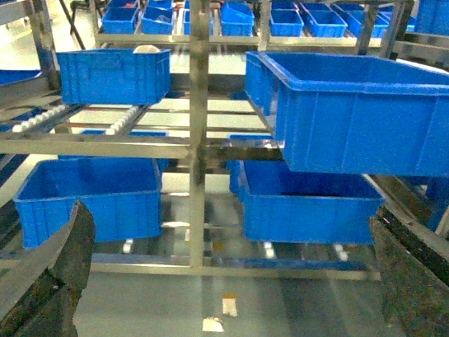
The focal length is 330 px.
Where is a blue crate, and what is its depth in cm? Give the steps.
Pixel: (118, 77)
Endpoints: (113, 49), (113, 103)
Size in pixels = 103 − 49 = 54 px
Real size ≈ 16.2 cm
Distance = focal length × real size / size in pixels = 330 × 16.2 / 54 = 99.0 cm
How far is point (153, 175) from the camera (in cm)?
127.8
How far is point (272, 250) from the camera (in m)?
1.038
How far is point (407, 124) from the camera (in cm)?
57.4
